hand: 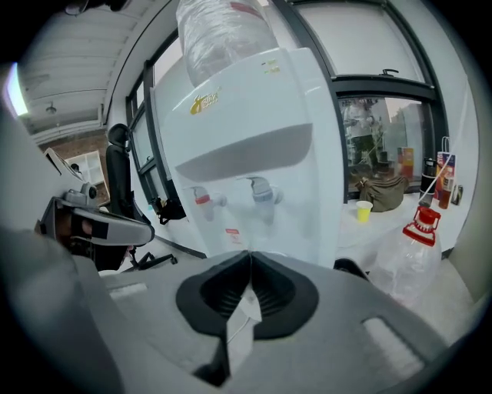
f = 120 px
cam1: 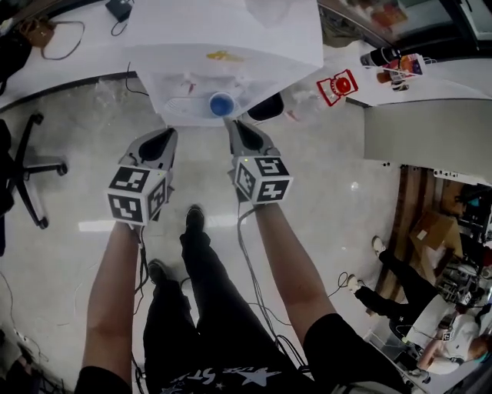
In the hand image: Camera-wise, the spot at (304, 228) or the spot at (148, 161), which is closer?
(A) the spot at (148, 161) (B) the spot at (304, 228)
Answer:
B
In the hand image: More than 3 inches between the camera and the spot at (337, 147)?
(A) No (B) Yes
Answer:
B
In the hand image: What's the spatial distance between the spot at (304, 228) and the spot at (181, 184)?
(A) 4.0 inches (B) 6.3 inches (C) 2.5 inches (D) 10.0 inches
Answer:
D
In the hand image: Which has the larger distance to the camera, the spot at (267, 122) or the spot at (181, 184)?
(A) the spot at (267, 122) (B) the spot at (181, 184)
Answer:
B
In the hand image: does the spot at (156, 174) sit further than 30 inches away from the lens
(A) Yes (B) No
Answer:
A
